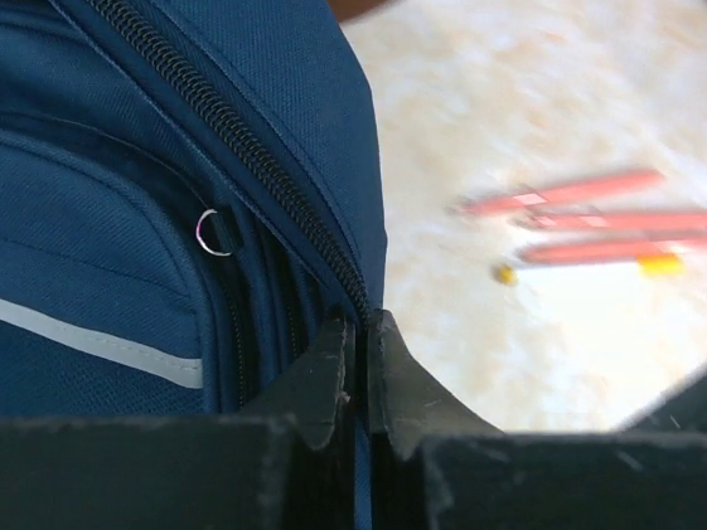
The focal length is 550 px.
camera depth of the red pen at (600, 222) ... 370 mm
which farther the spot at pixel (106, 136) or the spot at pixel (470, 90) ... the spot at pixel (470, 90)
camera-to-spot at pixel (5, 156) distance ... 190 mm
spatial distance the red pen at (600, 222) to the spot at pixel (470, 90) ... 128 mm
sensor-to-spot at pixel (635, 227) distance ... 371 mm
